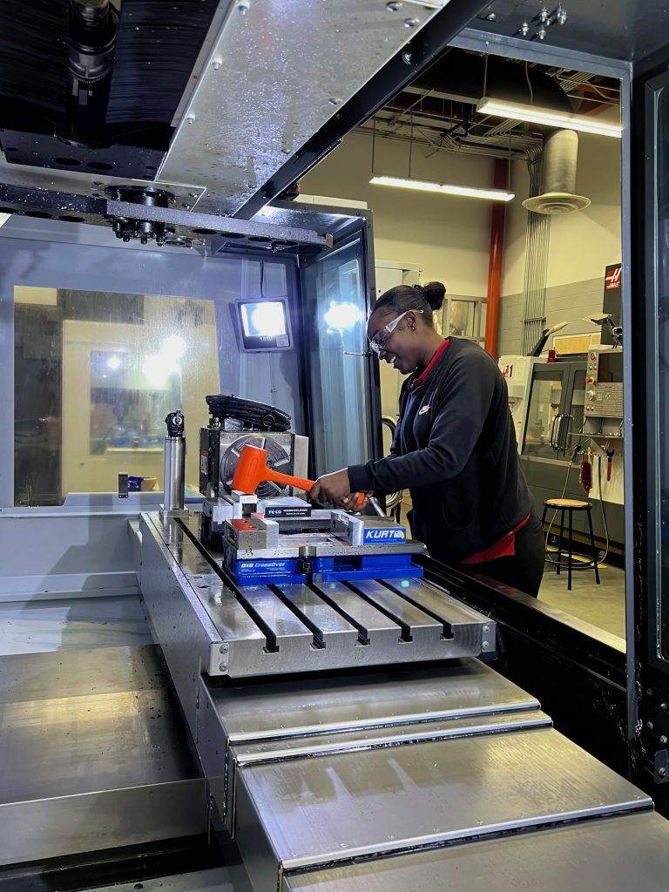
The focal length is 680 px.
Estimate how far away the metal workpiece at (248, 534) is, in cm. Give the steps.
Opposite edges: (224, 533), (279, 534)
Real span ~ 10.9 cm
Span in the image = sqrt((279 - 224)**2 + (534 - 533)**2) = 55 px
Distance from the camera = focal length * real span / span in the image = 680 * 10.9 / 55 = 134.8 cm
